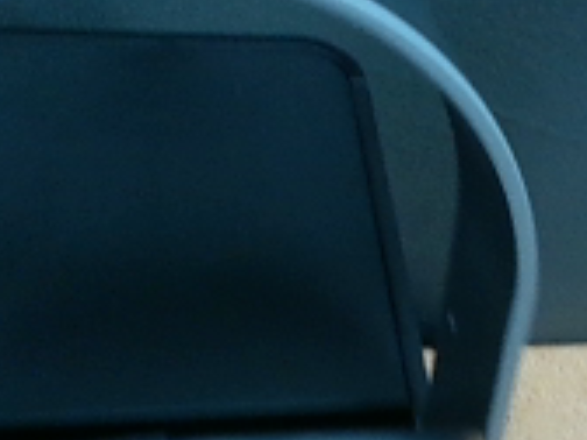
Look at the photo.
Estimate the camera's range to pixel x=483, y=26.
(A) 0.257 metres
(B) 0.434 metres
(B) 0.434 metres
Camera-to-pixel x=305, y=43 range?
(A) 0.312 metres
(B) 0.153 metres
(C) 0.075 metres
(D) 0.637 metres
(A) 0.312 metres
Check whether the distance from the camera to pixel x=438, y=438 is below 0.11 metres.
(A) Yes
(B) No
(B) No
Pixel x=131, y=36 or pixel x=407, y=137: which one is nearer the camera?
(A) pixel x=131, y=36
(B) pixel x=407, y=137
(A) pixel x=131, y=36
Quick one: depth of pixel x=270, y=392?
(A) 0.237 metres
(B) 0.338 metres
(A) 0.237 metres
